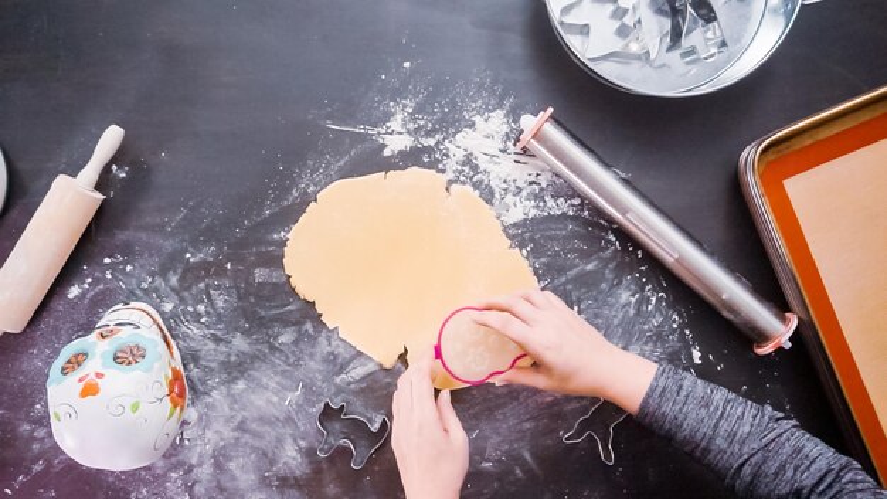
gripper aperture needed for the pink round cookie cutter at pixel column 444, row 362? 0.08 m.
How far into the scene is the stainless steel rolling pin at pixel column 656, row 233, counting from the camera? 1.12 m.
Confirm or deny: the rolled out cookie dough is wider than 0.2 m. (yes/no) Yes.
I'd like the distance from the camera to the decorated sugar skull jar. 1.00 m.
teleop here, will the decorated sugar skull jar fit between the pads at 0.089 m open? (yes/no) No.
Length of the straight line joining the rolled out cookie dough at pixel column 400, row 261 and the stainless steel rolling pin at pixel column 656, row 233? 0.29 m.
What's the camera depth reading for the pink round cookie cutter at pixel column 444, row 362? 1.07 m.
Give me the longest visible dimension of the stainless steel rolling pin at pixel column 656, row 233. 0.39 m.
